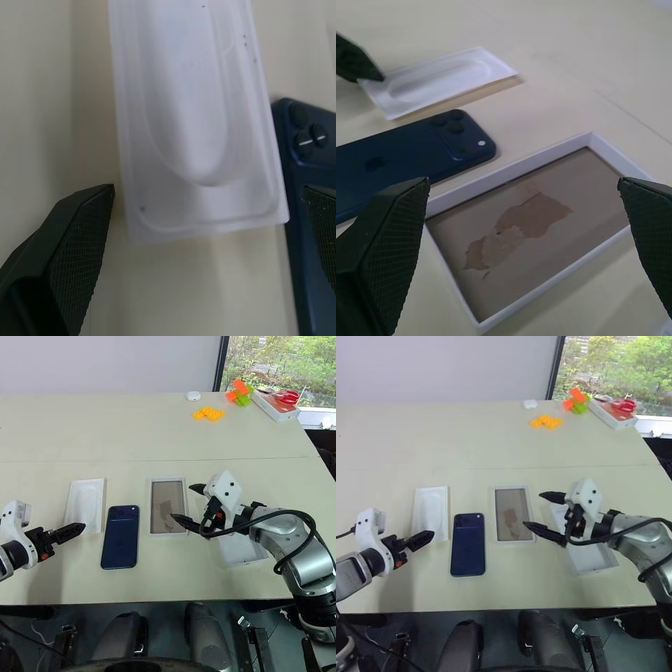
Give me the depth of the phone at (323, 170). In millimetres, please. Reply in plain English.
Answer:
Around 165mm.
Give me the depth of the spot at (206, 128). In millimetres, please. Reply in plain English.
Answer:
Around 134mm.
Give me the depth of the spot at (188, 184). In millimetres, please. Reply in plain English.
Answer:
Around 119mm.
Give me the depth of the spot at (224, 323). In millimetres, please. Reply in plain English.
Answer:
Around 117mm.
Give me the depth of the spot at (117, 324). In millimetres, please. Reply in plain English.
Answer:
Around 90mm.
